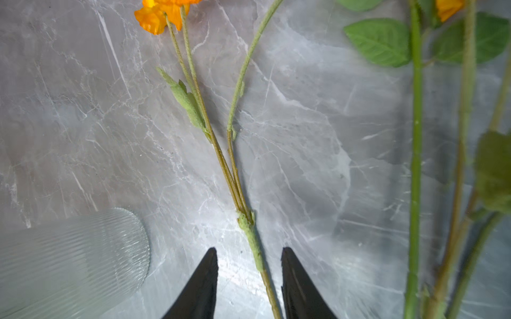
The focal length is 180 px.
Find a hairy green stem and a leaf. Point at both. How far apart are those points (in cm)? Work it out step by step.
Hairy green stem: at (412, 280), depth ≈ 12.3 cm
Leaf: at (378, 37), depth ≈ 13.9 cm
Difference in the image plane ≈ 16.8 cm
Depth difference = 13.9 - 12.3 = 1.6 cm
Total distance = √(difference in the image plane² + depth difference²) = √(16.8² + 1.6²) = 16.9 cm
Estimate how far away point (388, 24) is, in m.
0.138
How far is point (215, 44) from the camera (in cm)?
18.4
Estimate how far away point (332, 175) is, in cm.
14.3
